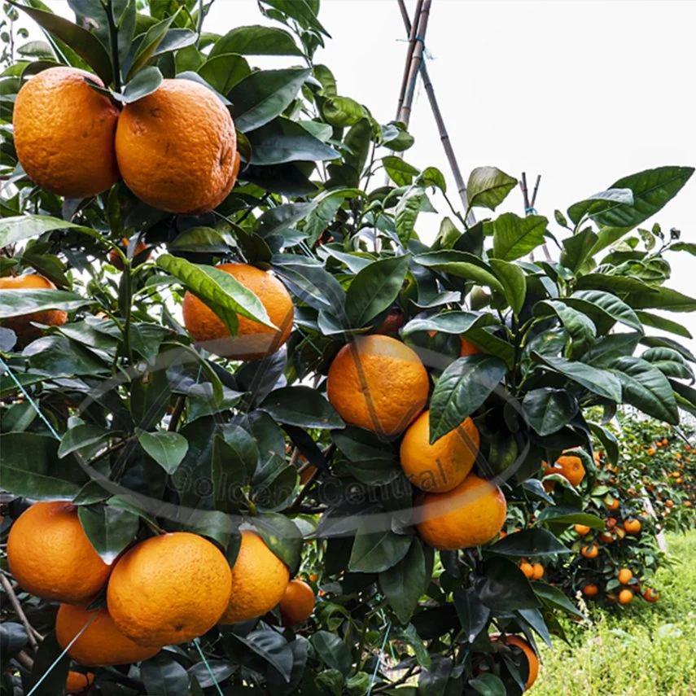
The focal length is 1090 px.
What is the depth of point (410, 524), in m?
0.842
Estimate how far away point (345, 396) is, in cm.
80.9
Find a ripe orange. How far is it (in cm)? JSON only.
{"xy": [177, 148], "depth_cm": 67.4}
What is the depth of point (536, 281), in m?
0.837
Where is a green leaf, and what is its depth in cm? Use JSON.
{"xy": [217, 291], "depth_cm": 66.0}
